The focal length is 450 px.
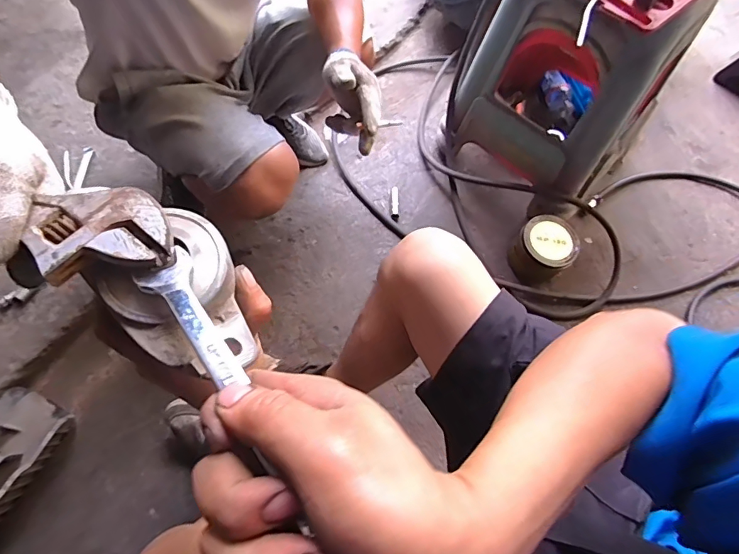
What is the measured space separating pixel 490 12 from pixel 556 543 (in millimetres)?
942

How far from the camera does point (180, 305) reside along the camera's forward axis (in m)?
0.234

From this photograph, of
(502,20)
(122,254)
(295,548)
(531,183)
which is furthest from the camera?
(531,183)

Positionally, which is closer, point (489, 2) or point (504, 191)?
point (489, 2)

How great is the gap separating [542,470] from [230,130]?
0.666m

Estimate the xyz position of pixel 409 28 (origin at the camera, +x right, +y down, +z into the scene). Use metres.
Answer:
(0.133, -0.844, 1.544)

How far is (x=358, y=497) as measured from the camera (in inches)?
5.90

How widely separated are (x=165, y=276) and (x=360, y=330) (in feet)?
1.408

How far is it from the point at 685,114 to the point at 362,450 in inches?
62.79

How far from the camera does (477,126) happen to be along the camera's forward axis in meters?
1.079

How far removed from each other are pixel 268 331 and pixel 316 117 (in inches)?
28.08

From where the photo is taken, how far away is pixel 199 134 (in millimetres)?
714

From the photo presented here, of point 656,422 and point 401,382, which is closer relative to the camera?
point 656,422

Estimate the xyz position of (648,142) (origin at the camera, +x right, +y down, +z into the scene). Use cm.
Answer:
(77.9, -37.7, 128.6)

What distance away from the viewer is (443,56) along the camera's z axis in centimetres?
145.4

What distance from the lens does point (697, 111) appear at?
4.430ft

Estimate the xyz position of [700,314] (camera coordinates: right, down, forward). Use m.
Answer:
(0.765, 0.086, 1.065)

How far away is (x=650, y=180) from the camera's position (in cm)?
124.4

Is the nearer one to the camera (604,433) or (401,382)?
(604,433)

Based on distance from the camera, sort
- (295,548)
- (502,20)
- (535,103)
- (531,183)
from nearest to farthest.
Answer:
1. (295,548)
2. (502,20)
3. (531,183)
4. (535,103)

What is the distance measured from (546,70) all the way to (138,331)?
1.383m

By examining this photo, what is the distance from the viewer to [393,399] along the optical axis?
92.4 centimetres

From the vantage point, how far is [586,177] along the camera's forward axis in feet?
3.320
